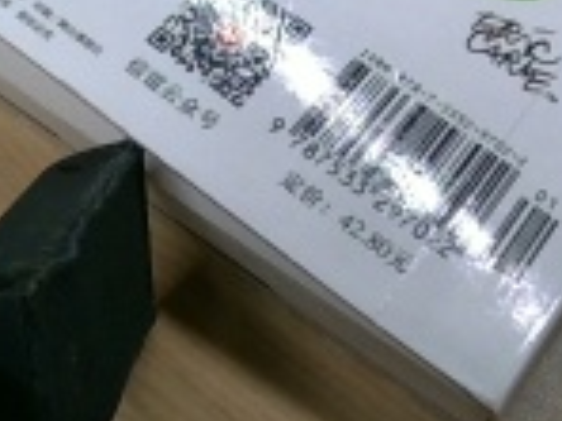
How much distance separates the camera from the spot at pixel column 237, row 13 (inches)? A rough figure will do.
Roughly 4 in from the viewpoint.
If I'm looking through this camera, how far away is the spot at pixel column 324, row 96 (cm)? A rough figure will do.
Roughly 9 cm from the viewpoint.
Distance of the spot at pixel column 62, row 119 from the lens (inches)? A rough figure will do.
Approximately 4 in.
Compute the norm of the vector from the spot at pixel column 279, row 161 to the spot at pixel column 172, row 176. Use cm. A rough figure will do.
Roughly 1 cm.
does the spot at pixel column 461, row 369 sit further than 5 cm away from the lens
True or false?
True
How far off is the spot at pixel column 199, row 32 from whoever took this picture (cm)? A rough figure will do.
About 9 cm from the camera.
